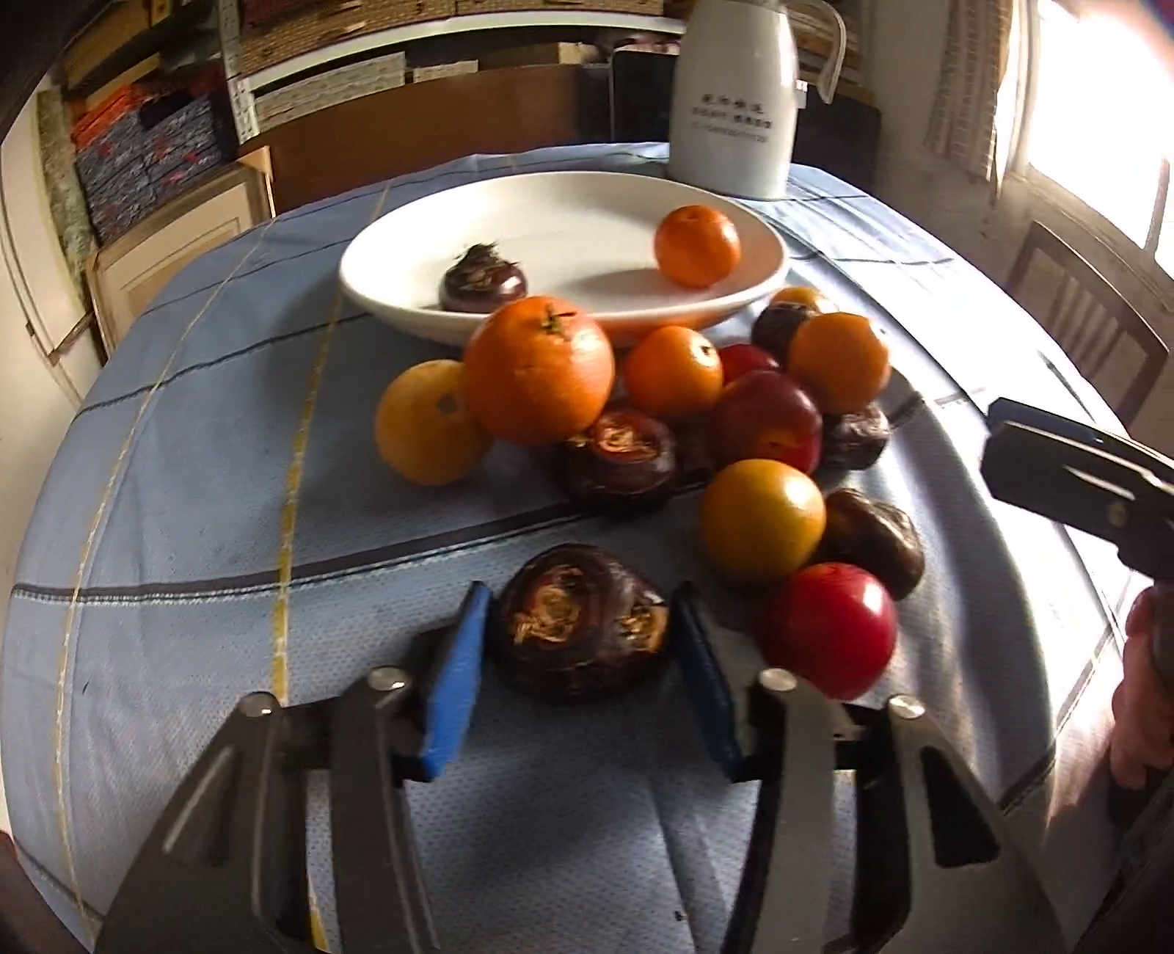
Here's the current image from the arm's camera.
width of the small dark fruit located at column 580, row 627 (mm)? No need to be exact. Tell me briefly.

About 41 mm, judging by the image.

The big orange located at column 540, row 365: how wide (mm)? No need to be exact. Tell me briefly.

Probably around 43 mm.

From this vantage point, how far off is the white thermos jug located at column 743, row 120 (mm)? No need to be exact. Tell me briefly.

Somewhere near 317 mm.

What's the z-distance of the white plate located at column 580, row 233 from the camera (mm)? No need to be exact. Answer in a sentence.

It's 277 mm away.

